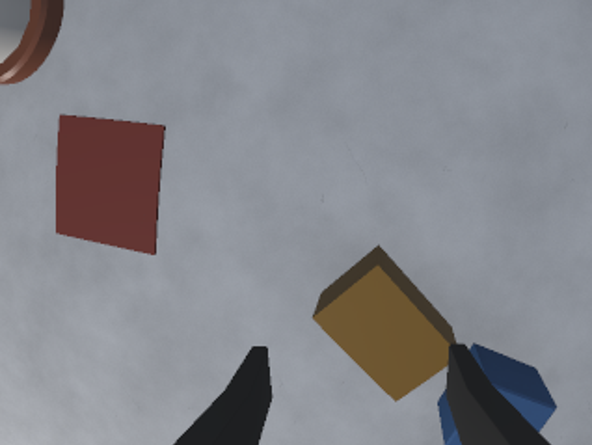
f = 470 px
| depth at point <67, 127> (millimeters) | 269 |
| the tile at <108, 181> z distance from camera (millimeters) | 271 |
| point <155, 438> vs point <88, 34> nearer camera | point <88, 34> |
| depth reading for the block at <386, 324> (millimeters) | 224 |
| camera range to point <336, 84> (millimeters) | 238 |
